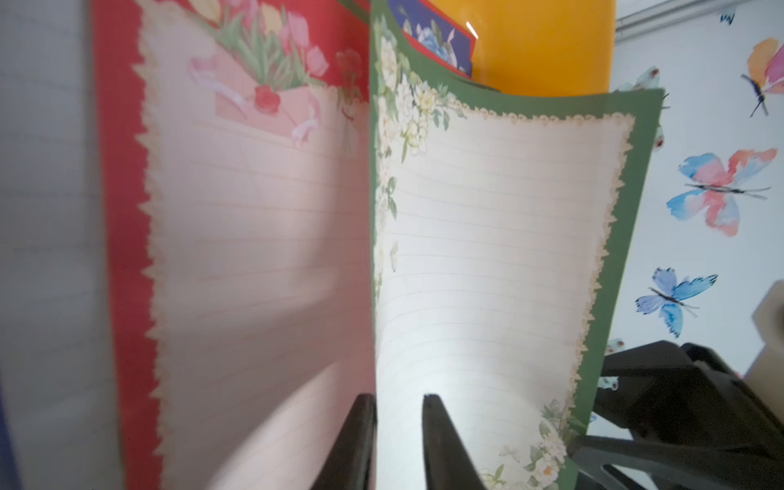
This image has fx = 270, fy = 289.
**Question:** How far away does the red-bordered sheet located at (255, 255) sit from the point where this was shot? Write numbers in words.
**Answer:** eight centimetres

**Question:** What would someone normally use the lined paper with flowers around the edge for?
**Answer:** It is normally used for writing letters or notes by hand.

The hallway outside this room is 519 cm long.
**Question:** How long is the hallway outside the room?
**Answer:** 519 cm

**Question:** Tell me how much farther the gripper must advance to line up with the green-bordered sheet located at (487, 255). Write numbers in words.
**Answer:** six centimetres

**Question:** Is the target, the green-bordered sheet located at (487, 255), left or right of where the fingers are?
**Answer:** right

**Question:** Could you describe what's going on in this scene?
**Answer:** Sheets of lined paper with decorative floral borders lie close to the camera, one edged in green and another in red. A black gripper is at the lower right, near the green-edged sheet. Behind it is a white surface decorated with colorful butterflies, and something yellow-orange shows at the top.

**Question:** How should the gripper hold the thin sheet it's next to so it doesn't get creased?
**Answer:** Gently, by the edge

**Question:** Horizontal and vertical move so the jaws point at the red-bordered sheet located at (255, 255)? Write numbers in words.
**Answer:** left by four centimetres, up by five centimetres

